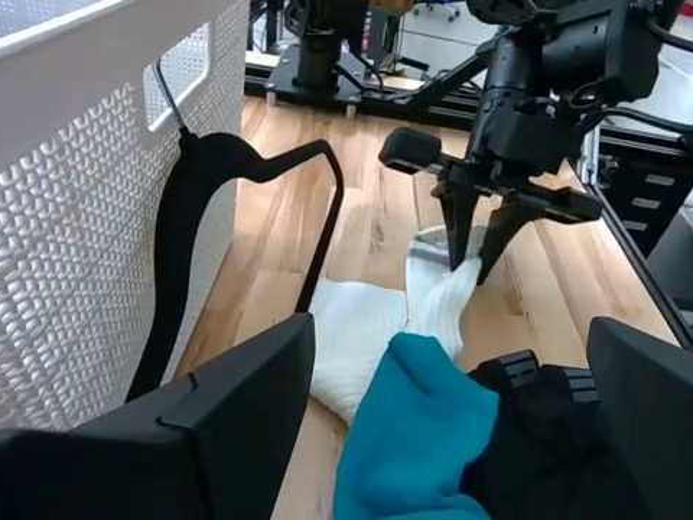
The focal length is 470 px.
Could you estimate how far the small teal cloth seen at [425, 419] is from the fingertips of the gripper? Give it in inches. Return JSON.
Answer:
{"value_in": 6.7}
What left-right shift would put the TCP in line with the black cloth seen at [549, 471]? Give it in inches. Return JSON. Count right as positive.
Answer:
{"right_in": 2.6}
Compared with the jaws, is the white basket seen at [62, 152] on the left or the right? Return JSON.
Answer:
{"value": "left"}
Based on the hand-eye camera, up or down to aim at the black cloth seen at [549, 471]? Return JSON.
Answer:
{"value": "down"}
